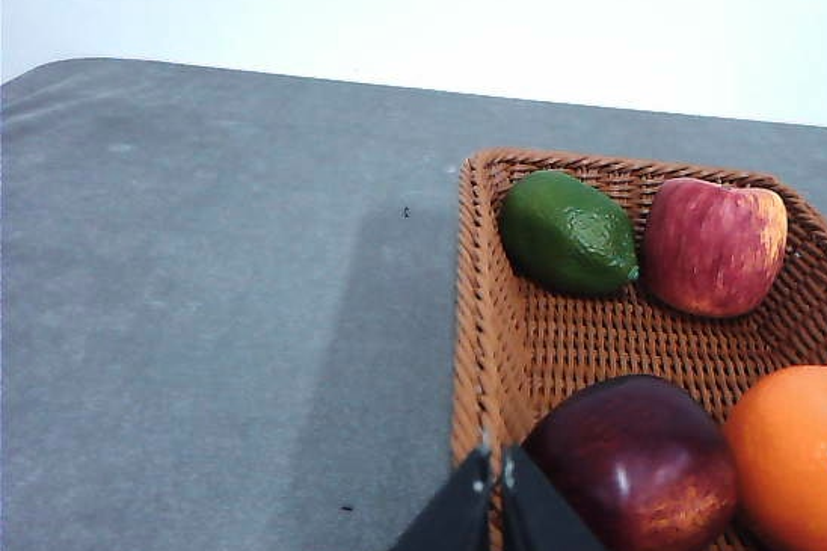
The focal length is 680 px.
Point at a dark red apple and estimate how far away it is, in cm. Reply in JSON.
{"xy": [637, 464], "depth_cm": 19.9}
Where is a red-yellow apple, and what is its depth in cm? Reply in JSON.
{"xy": [713, 243], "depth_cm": 33.2}
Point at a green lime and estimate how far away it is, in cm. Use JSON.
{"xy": [569, 233], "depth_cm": 34.8}
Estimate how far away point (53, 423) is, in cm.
27.5
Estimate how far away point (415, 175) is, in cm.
51.7
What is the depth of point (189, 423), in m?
0.283
